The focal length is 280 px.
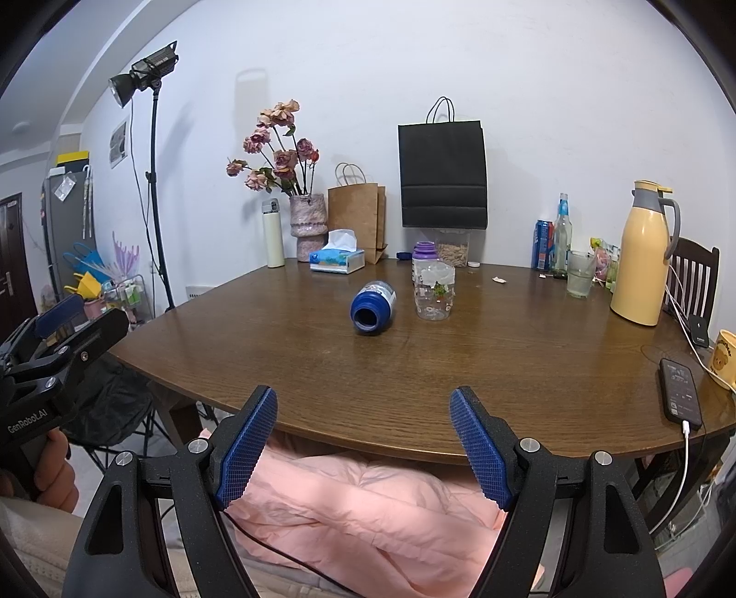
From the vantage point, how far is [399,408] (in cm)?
27.8

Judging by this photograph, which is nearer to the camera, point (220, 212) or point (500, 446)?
point (500, 446)

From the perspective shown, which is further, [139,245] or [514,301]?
[139,245]

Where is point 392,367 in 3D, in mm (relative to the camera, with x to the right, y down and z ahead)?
(35, 70, 351)

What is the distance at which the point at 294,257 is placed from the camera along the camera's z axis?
1.082m

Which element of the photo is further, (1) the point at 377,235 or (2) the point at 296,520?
(1) the point at 377,235

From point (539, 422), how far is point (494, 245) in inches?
29.64

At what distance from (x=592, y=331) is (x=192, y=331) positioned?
750 millimetres

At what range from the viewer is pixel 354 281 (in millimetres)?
719

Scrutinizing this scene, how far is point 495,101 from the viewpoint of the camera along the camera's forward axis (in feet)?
2.160

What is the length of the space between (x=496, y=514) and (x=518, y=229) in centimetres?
85.4

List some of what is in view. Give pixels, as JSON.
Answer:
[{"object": "phone", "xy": [680, 391]}, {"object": "yellow thermos", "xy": [644, 255]}]

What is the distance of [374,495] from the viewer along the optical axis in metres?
0.216

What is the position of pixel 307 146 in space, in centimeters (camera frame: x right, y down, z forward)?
(-17.1, -50.1, 74.4)

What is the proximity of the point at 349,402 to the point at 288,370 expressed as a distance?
104 mm

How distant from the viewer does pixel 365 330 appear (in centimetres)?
42.2

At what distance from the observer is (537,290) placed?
1.999 feet

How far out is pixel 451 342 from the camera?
0.400 meters
